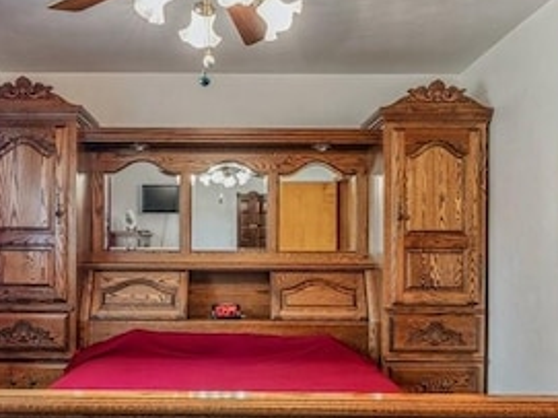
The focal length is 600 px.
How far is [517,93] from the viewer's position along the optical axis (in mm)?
3255

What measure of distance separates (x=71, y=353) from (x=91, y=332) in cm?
18

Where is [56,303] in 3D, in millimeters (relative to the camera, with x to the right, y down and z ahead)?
(-1250, 533, 3217)

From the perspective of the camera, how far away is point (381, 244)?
350 cm

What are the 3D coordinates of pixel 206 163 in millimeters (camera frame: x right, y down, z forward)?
(-463, -273, 3763)

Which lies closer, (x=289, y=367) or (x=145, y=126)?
(x=289, y=367)

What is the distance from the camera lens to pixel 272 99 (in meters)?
3.92

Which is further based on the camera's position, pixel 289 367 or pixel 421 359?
pixel 421 359

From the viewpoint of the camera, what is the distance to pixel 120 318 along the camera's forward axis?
11.1 ft

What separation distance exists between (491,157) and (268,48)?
4.56ft

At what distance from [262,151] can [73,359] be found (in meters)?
1.69

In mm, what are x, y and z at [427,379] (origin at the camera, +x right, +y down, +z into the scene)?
(826, 975, 3395)

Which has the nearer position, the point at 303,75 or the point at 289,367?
the point at 289,367

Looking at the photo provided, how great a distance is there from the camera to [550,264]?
2833 millimetres

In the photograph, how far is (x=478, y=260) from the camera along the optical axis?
11.3 feet

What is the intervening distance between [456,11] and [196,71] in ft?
5.21

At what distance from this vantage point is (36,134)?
3281 mm

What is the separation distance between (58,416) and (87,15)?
2.21 m

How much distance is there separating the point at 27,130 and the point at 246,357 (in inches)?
68.9

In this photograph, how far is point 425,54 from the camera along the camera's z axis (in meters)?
3.64

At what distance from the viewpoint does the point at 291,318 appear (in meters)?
3.55
